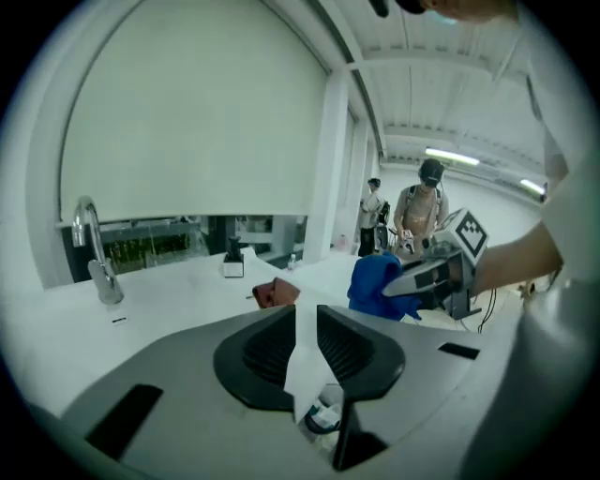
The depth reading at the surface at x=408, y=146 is 2369 mm.
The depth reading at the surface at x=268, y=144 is 740 mm.
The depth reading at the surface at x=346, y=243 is 2132 mm.
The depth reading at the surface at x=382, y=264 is 180 mm.
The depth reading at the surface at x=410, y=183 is 2978 mm.
